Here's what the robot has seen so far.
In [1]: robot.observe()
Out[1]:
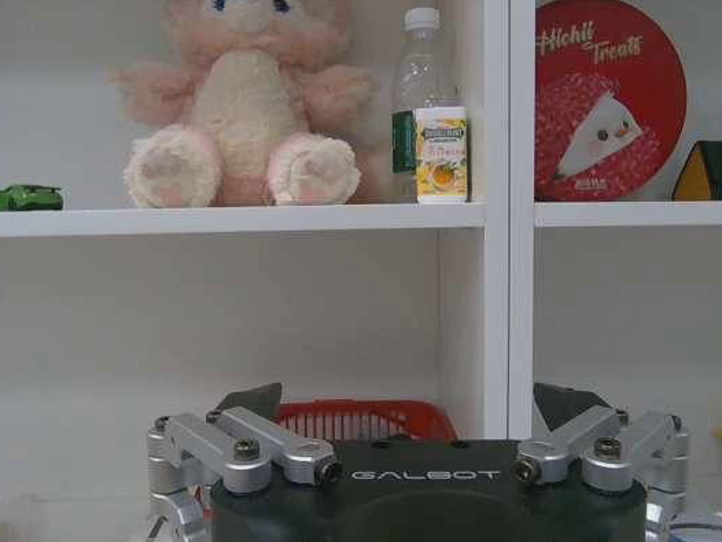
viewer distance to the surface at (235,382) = 26 inches
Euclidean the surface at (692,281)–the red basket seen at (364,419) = 17 inches
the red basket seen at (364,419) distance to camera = 26 inches
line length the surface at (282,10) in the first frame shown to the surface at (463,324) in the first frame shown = 14 inches
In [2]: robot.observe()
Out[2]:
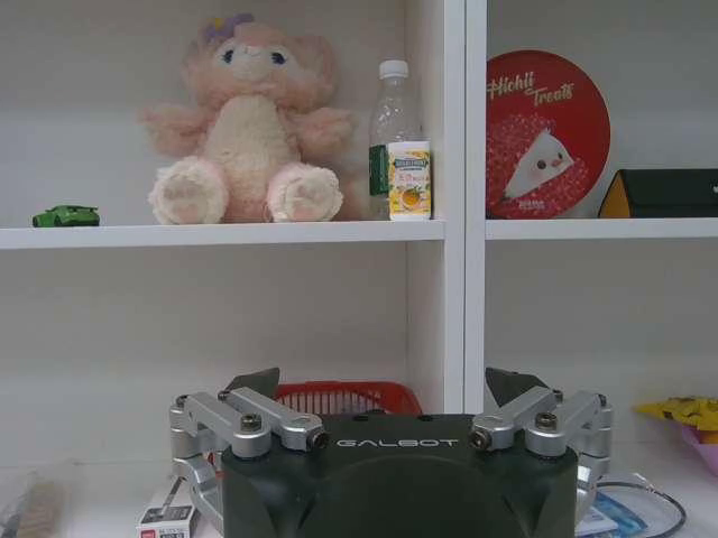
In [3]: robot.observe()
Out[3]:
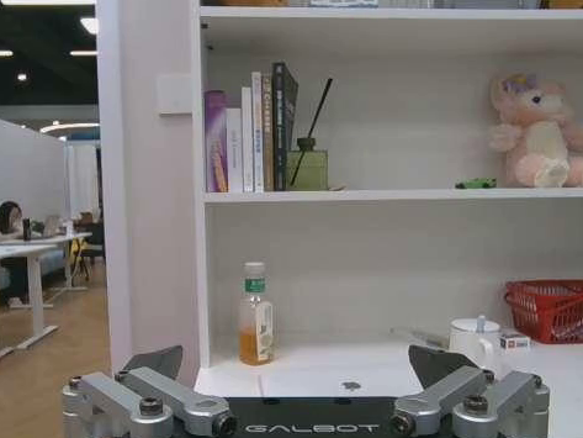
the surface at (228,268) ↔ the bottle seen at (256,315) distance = 10 inches
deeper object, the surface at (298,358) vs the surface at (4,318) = the surface at (4,318)
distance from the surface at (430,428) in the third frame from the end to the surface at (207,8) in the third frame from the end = 20 inches
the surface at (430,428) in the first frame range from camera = 24 inches
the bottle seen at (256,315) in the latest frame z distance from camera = 37 inches
